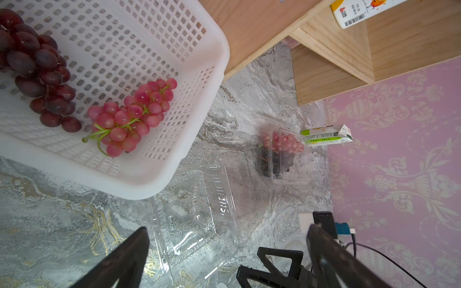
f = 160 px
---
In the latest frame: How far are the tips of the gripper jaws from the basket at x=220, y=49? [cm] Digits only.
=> 25.6
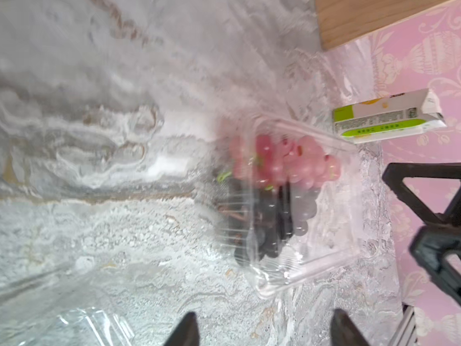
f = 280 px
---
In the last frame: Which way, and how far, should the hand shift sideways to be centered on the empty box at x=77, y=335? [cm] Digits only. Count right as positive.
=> -11.3
